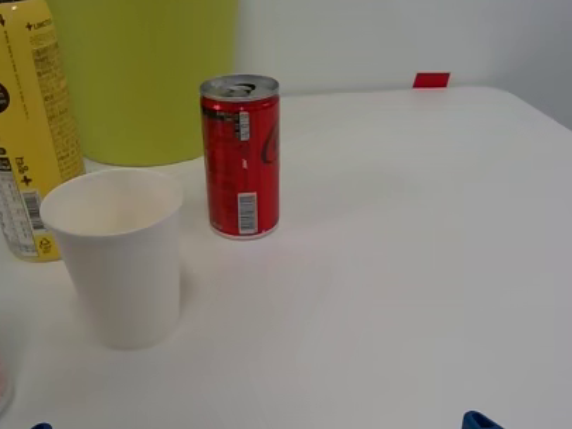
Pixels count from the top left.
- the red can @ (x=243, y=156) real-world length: 11.1 cm
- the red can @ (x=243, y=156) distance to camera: 35.7 cm
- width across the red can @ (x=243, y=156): 5.0 cm
